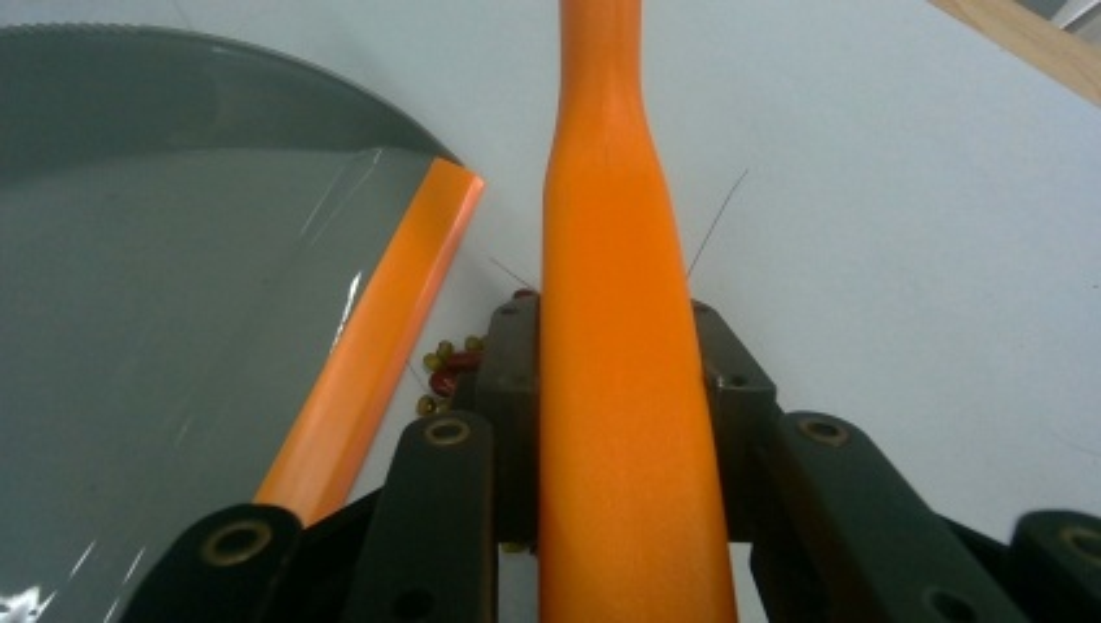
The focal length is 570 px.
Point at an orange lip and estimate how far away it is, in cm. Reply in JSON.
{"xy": [377, 351], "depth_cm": 14.5}
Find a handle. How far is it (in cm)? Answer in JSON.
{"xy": [616, 390], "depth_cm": 7.7}
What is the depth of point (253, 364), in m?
0.143
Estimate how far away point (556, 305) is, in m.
0.086
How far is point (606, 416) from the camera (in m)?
0.075
